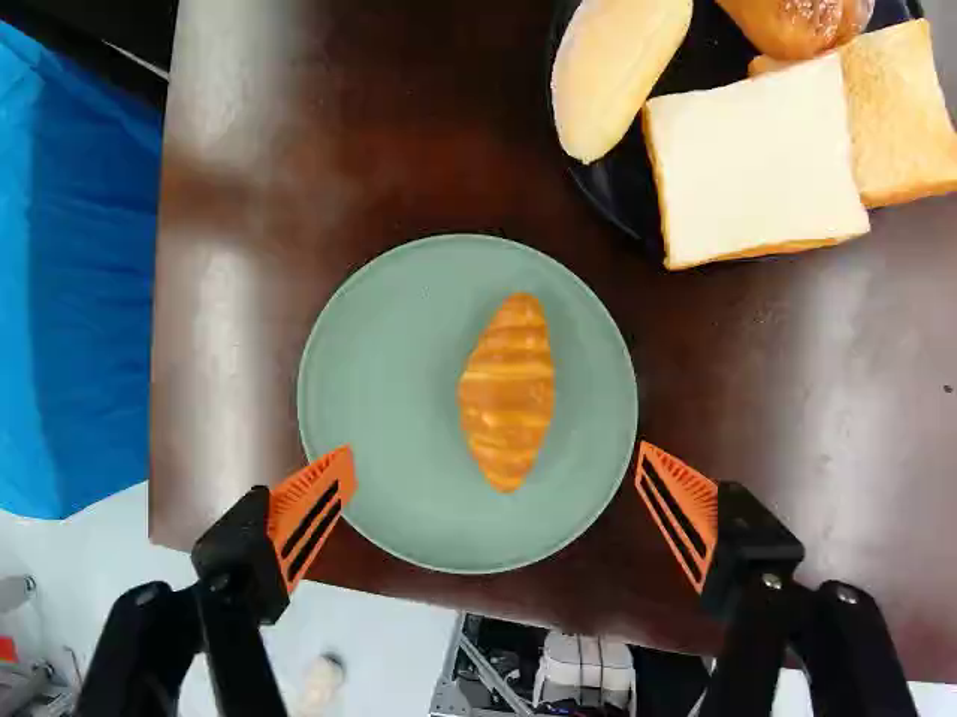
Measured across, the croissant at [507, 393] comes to 6.7 centimeters.
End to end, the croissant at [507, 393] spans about 13.6 centimeters.
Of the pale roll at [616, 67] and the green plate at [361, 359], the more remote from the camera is the green plate.
